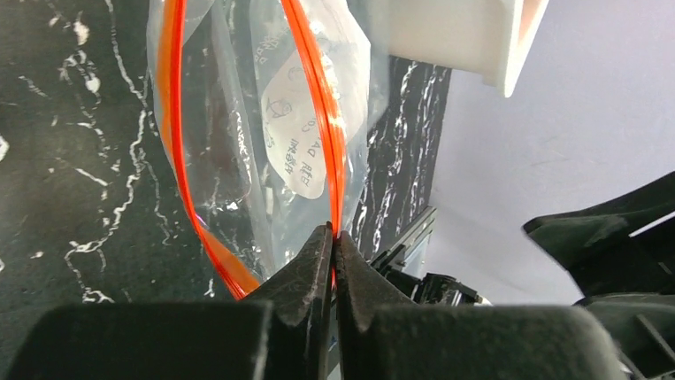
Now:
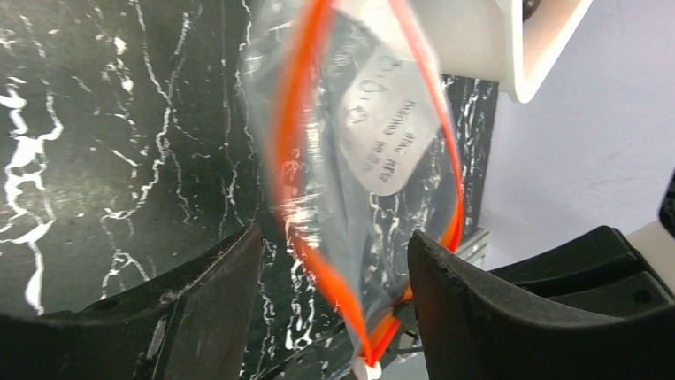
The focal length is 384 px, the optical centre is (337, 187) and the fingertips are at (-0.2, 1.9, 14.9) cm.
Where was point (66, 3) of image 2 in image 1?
out of view
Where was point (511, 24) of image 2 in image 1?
[512, 18]
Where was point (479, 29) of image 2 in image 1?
[470, 22]
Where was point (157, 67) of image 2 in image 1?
[129, 60]
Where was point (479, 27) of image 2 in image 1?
[472, 21]
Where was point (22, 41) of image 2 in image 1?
out of view
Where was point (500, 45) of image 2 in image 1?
[494, 38]
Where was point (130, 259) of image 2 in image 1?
[103, 297]
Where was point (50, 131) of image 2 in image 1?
out of view
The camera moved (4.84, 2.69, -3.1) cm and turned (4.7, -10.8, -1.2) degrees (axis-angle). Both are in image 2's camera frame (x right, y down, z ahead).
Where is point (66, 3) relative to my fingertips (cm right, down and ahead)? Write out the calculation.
In image 1: out of view, so can't triangulate
Depth by eye ≈ 19.6 cm
Right of the camera ≈ -14.1 cm
Down from the camera ≈ -9.6 cm
Offset = (right, down, depth) - fingertips = (-14.1, -9.6, 19.6) - (-0.2, 1.9, 14.9) = (-13.9, -11.5, 4.7) cm
Is that point where the fingertips would close? no
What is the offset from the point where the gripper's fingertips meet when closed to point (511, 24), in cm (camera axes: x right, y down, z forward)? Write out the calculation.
In image 1: (512, 18)
Lens distortion: small
Corrected for the turn = (512, 18) rotated by (-4.7, 10.8, 1.2) degrees = (604, 43)
Parallax in x = 604 - 511 = 93 px
Pixels from centre = 604 - 337 = 267 px
Depth = (focal length * move right - pixels from centre * move ahead) / parallax = (384 * 4.84 - 267 * (-3.1)) / 93 = (1858.56 - (-827.7)) / 93 = 2686.26 / 93 = 28.9 cm
Right of the camera ≈ 13.3 cm
Down from the camera ≈ -12.4 cm
Offset = (right, down, depth) - fingertips = (13.3, -12.4, 28.9) - (-0.2, 1.9, 14.9) = (13.5, -14.3, 14.0) cm
Is that point where the fingertips would close? no
